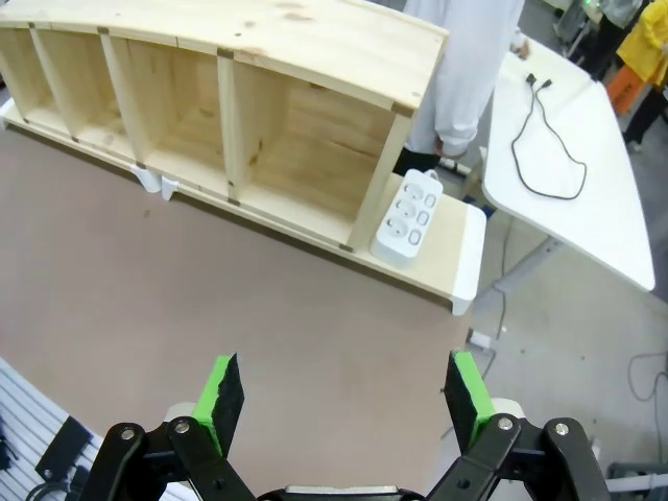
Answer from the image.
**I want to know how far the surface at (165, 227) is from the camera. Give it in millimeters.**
600 mm.

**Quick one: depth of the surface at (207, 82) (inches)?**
About 23.9 in from the camera.

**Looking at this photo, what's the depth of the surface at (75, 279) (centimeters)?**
I'd say 52.5 cm.

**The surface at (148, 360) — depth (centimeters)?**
About 49.5 cm from the camera.

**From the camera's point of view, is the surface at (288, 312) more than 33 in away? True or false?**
false

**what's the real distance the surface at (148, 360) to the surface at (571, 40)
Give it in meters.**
5.002 m or so.

